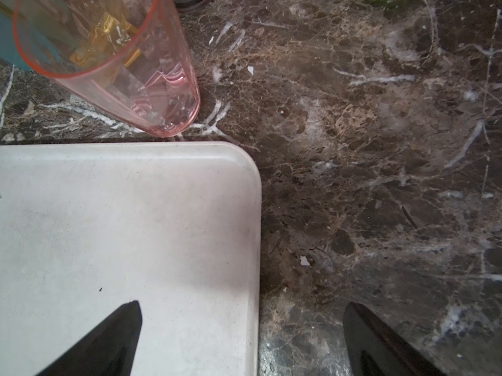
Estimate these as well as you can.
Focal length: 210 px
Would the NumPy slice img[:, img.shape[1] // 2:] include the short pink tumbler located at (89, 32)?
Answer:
no
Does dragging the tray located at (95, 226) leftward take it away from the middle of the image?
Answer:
yes
